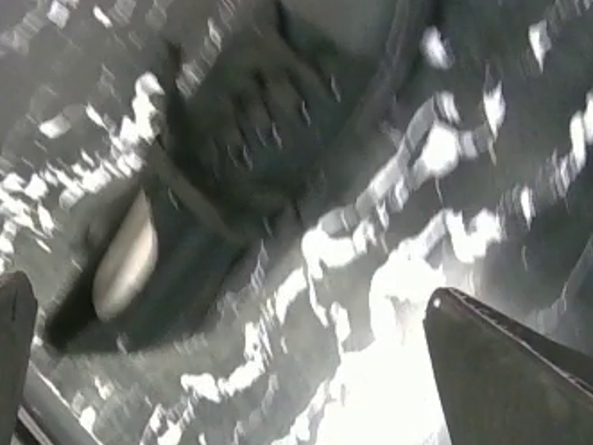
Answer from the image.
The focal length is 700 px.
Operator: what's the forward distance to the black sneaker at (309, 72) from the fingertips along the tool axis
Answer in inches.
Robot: 6.2 inches
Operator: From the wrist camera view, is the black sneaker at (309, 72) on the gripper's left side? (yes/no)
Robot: No
